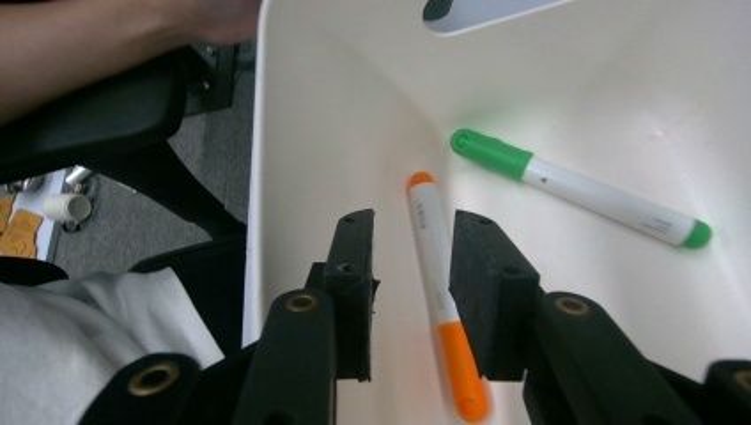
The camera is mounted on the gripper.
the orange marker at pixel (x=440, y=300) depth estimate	199 millimeters
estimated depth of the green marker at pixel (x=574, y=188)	206 millimeters
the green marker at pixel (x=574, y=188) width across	15 millimeters
